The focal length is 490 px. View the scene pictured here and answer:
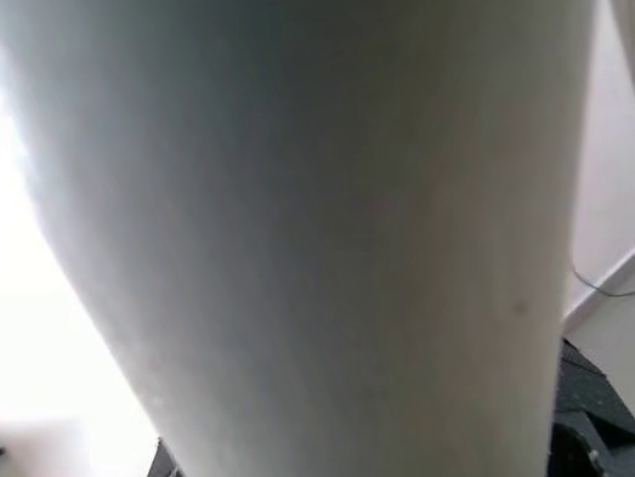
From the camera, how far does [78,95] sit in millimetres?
44

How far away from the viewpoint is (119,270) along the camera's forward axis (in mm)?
51

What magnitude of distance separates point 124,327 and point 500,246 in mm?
42

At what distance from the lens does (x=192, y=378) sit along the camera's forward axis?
0.06 meters

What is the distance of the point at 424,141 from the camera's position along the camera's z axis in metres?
0.04

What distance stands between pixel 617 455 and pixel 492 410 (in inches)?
0.73

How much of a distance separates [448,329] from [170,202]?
0.03 meters

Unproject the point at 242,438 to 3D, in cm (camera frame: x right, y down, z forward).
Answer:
(-0.9, 2.5, 6.0)

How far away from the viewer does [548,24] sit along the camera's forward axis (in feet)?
0.14

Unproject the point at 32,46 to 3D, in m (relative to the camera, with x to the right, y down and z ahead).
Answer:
(-0.025, -0.017, 0.043)

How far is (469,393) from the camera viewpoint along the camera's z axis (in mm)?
56

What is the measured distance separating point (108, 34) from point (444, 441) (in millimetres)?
56

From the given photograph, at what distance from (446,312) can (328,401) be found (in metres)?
0.02

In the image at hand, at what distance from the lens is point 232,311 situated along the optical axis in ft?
0.16

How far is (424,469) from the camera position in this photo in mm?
61

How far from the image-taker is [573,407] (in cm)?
6.5

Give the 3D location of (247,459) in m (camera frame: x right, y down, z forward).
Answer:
(-0.009, 0.028, 0.062)
